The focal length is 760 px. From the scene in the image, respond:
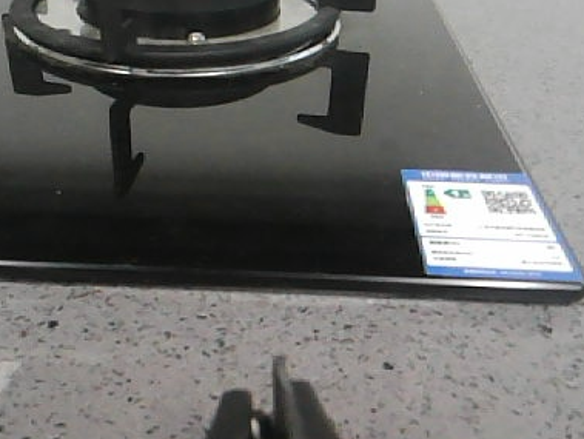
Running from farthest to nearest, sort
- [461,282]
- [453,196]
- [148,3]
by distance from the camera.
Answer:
[148,3] → [453,196] → [461,282]

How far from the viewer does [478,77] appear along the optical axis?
1.277ft

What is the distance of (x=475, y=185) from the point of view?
0.276 meters

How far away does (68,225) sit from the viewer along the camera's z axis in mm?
242

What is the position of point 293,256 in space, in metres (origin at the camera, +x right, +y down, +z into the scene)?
(0.000, 0.011, 0.233)

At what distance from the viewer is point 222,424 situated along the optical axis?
3.84 inches

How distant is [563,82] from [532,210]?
15.1 cm

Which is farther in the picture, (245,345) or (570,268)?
(570,268)

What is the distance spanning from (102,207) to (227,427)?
168 mm

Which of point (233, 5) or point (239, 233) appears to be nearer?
point (239, 233)

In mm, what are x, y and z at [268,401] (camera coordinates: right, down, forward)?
(-3, 25, 106)

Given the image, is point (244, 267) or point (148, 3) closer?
point (244, 267)

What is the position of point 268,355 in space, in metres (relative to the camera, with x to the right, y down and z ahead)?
(-0.006, 0.037, 0.204)

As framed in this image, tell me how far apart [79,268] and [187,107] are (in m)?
0.121

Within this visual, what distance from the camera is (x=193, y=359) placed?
0.200m

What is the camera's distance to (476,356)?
0.683 ft

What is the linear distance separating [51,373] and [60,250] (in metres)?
0.049

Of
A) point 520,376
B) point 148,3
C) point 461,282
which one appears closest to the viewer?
point 520,376

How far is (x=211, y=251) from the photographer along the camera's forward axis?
9.20 inches

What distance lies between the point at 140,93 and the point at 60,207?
0.333ft

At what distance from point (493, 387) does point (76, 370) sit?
0.108 metres

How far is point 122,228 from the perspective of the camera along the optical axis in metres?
0.242

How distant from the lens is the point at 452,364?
20.5 cm
